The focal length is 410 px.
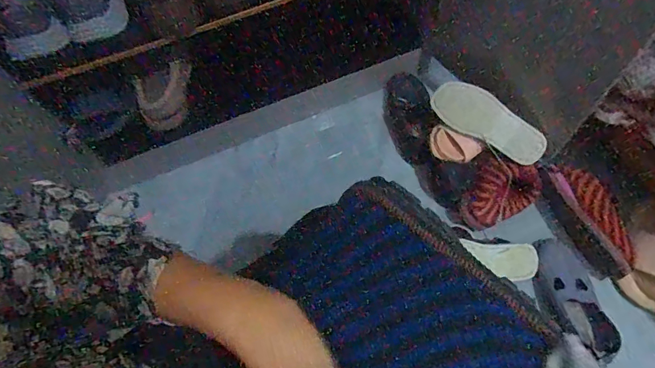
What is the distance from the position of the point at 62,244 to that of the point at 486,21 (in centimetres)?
71.0

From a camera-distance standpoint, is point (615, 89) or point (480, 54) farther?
point (480, 54)

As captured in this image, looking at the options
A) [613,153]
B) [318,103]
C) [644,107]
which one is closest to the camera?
[644,107]

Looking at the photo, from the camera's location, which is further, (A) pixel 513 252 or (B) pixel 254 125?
(B) pixel 254 125

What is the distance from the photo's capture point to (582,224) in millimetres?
781

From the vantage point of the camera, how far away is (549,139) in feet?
2.50

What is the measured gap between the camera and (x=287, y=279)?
327mm

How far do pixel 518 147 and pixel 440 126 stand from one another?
0.15 meters

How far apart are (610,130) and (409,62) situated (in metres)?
0.39

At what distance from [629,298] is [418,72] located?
1.892ft

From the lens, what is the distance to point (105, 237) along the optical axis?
318mm

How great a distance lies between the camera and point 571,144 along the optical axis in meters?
0.75

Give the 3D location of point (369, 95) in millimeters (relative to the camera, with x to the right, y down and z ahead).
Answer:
(94, -196, 921)

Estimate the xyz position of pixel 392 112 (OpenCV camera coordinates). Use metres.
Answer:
(0.142, -0.156, 0.903)

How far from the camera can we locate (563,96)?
727 millimetres

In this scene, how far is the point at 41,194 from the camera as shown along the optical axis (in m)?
0.34

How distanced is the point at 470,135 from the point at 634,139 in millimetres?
268

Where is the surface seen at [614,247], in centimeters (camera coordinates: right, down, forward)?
(52.7, 11.7, 76.2)

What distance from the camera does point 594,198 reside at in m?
0.76

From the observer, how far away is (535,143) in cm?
77.4

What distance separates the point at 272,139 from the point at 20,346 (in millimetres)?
731

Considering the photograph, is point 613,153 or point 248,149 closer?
point 613,153

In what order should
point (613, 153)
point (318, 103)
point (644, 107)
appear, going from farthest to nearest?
point (318, 103), point (613, 153), point (644, 107)
